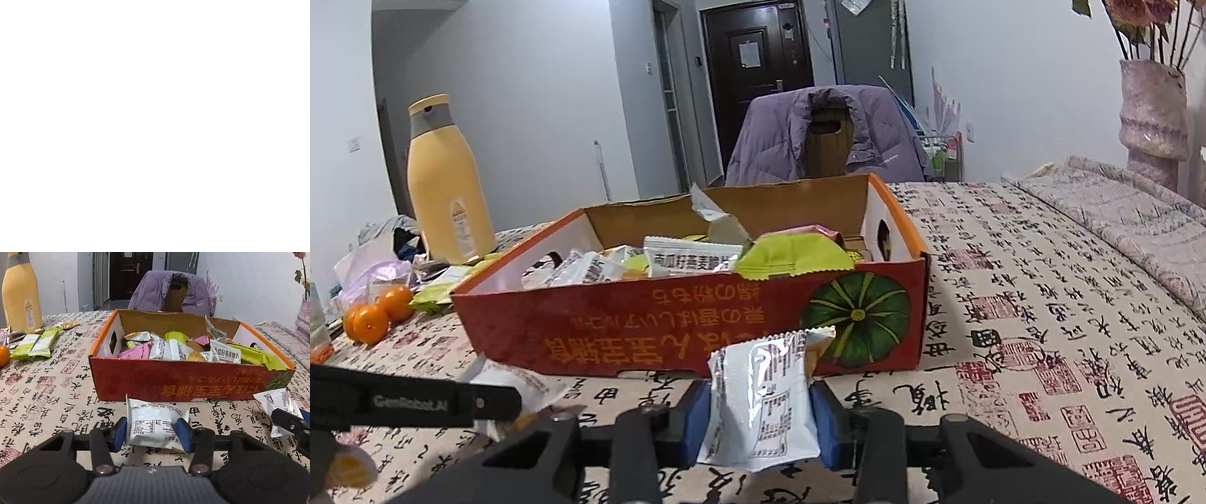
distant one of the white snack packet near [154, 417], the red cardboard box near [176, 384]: red cardboard box
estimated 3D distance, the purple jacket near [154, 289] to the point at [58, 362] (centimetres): 97.4
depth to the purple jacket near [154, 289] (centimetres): 104.0
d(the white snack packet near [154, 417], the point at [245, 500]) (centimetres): 12.3
